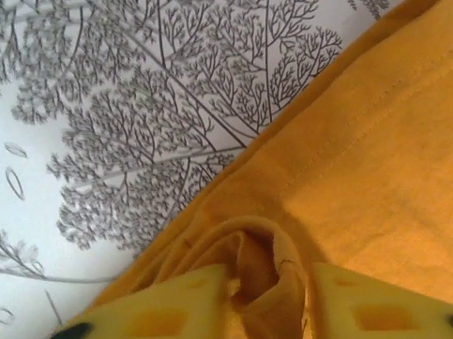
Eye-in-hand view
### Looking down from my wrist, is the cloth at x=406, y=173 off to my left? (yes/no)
no

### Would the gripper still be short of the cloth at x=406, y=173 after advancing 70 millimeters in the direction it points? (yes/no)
no

